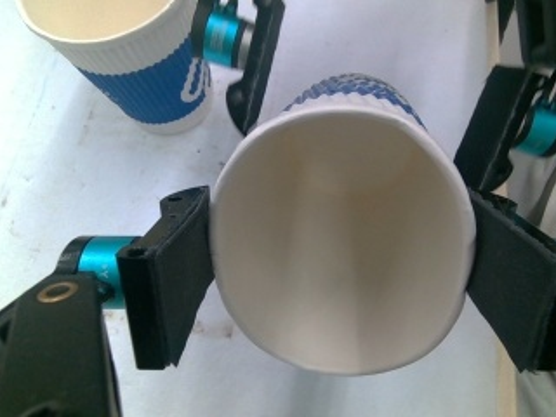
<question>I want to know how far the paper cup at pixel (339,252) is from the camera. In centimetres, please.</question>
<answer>About 12.4 centimetres.</answer>
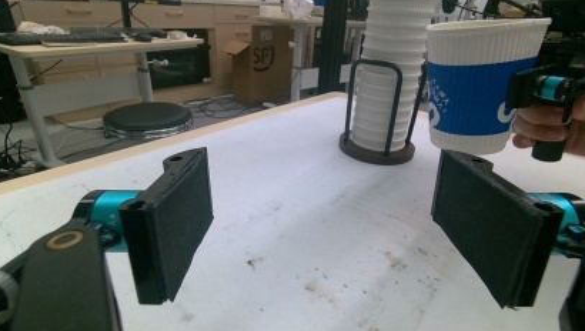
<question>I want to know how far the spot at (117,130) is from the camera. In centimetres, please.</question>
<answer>About 110.7 centimetres.</answer>
